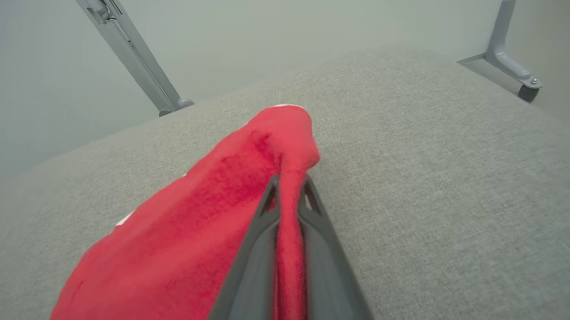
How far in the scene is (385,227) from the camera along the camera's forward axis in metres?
0.160

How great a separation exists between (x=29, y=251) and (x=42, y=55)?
1.783 feet

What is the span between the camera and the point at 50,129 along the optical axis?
634mm

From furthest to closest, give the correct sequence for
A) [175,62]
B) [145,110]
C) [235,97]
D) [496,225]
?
1. [145,110]
2. [175,62]
3. [235,97]
4. [496,225]

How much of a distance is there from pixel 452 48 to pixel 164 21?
0.796 metres

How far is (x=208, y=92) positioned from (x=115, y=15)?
10.27 inches

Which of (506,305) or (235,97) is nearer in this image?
(506,305)

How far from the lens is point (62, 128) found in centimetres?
64.0

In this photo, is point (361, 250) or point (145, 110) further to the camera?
point (145, 110)

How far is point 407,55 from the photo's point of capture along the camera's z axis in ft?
1.038

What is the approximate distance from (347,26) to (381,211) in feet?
1.956

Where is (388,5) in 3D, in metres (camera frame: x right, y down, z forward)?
(0.262, -0.390, 0.602)

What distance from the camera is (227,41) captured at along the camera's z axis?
0.590 meters

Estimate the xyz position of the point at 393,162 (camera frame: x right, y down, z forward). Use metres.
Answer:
(0.087, 0.002, 0.194)

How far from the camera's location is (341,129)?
0.233m

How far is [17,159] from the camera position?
670 millimetres

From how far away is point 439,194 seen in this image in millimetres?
168

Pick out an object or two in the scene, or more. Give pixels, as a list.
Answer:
- red cloth (188, 240)
